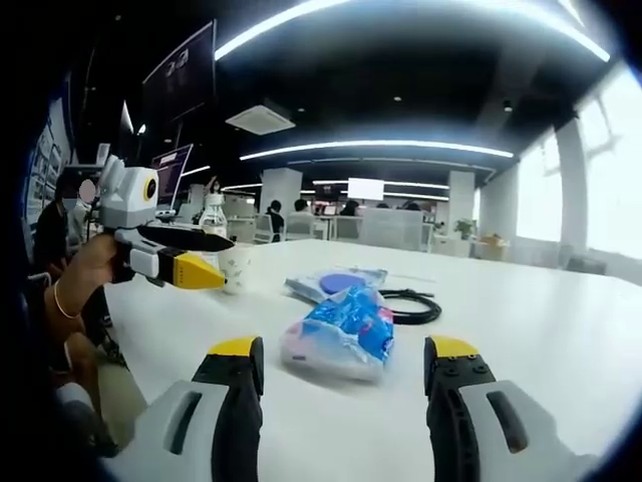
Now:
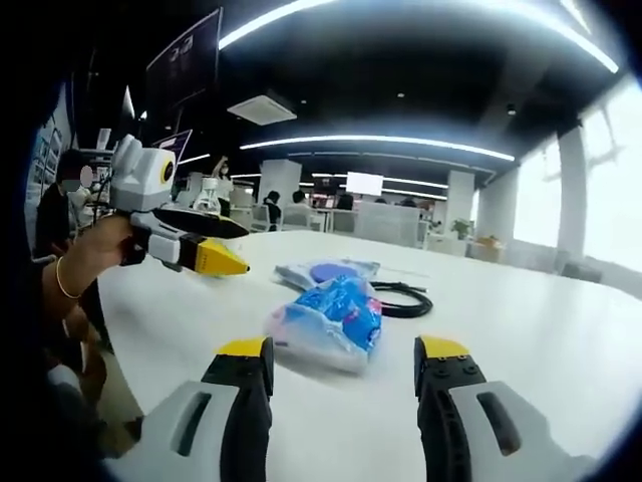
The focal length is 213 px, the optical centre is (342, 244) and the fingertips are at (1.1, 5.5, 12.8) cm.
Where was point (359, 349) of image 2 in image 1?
[374, 359]
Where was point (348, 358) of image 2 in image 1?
[364, 369]
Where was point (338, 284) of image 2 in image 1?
[351, 297]
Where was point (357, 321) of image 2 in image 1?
[371, 332]
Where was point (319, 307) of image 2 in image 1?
[335, 321]
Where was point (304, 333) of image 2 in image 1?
[321, 347]
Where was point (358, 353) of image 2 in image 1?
[374, 364]
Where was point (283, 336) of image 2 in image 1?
[300, 351]
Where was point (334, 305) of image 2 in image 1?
[349, 319]
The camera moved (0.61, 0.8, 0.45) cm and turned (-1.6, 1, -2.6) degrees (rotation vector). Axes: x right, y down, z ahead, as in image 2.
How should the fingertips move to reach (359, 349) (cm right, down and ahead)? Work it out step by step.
Same point in image 1: (374, 359)
Lens distortion: too large to triangulate
Depth ~ 15.7 cm
Right of the camera ~ 1.4 cm
Down from the camera ~ 8.5 cm
Offset = (right, down, depth) - fingertips = (1.4, 8.5, 15.7) - (1.1, 5.5, 12.8) = (0.3, 3.0, 2.9) cm
Would closing now pinch that exact spot? no
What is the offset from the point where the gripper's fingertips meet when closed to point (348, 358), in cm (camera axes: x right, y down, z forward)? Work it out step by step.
Same point in image 1: (364, 369)
Lens distortion: too large to triangulate
Depth ~ 15.1 cm
Right of the camera ~ 0.5 cm
Down from the camera ~ 9.1 cm
Offset = (right, down, depth) - fingertips = (0.5, 9.1, 15.1) - (1.1, 5.5, 12.8) = (-0.6, 3.6, 2.3) cm
Would closing now pinch that exact spot? no
